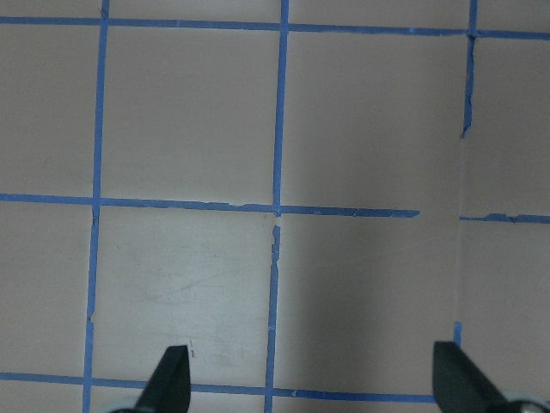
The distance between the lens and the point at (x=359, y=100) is 52.1 cm.
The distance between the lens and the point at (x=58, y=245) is 52.9 cm.
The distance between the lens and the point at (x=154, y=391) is 11.4 cm.
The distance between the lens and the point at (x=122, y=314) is 52.6 cm.
